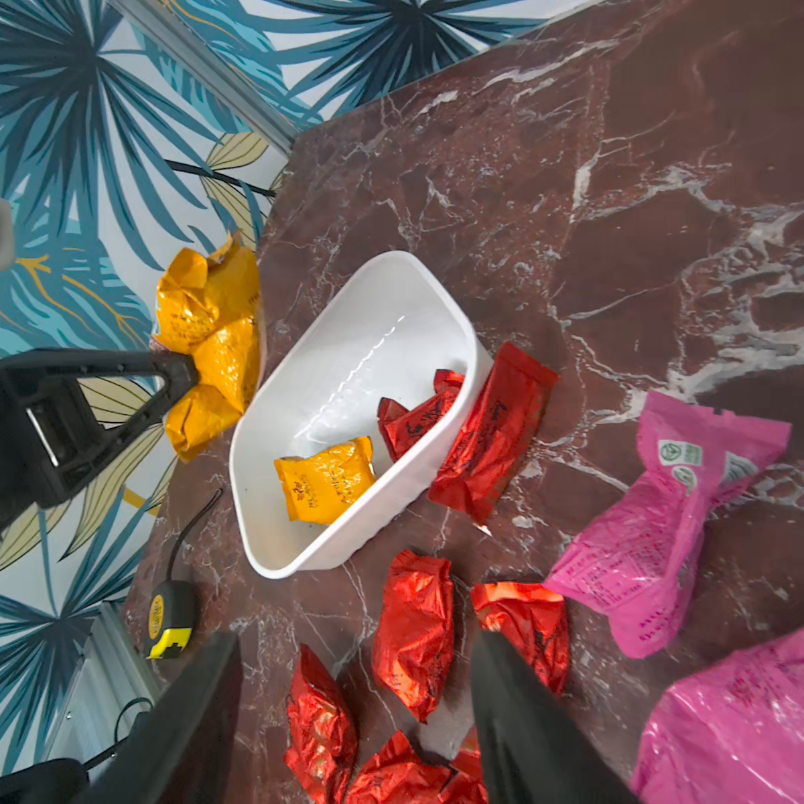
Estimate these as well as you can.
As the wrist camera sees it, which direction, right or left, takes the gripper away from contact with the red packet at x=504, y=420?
Left.

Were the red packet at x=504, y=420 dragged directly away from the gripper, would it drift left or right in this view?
Right.

